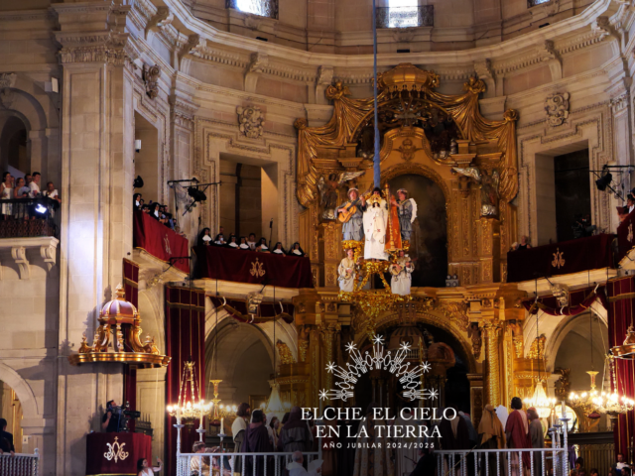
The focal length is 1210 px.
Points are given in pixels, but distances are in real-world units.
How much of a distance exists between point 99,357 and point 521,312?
11400mm

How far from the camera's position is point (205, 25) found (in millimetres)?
28336

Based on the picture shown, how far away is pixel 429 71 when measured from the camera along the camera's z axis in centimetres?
3058

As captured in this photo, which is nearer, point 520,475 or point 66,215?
point 520,475

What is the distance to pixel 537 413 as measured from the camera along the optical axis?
24821mm

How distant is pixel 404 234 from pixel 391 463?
619 cm

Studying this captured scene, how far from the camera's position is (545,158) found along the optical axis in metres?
30.2

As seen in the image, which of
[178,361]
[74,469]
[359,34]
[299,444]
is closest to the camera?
[299,444]

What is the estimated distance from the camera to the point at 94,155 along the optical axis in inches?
940

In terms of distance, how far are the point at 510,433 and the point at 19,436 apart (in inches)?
589

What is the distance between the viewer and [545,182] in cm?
3009

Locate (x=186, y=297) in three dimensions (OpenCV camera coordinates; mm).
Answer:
(-2963, 1331, 27297)

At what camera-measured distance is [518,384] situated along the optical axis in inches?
1147

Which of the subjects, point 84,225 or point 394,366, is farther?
point 394,366

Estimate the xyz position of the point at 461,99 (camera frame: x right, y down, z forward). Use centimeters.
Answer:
(367, -352, 3059)

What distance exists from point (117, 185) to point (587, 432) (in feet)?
44.8

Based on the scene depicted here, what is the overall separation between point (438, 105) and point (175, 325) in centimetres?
904

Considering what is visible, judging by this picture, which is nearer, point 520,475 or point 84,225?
point 520,475

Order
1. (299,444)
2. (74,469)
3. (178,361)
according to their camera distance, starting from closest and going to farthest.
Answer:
(299,444), (74,469), (178,361)

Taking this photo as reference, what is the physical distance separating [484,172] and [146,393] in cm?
1019

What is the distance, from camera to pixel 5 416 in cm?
3030

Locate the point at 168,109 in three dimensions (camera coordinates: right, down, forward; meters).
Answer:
(-3.48, -2.99, 28.20)

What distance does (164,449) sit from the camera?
25961 millimetres
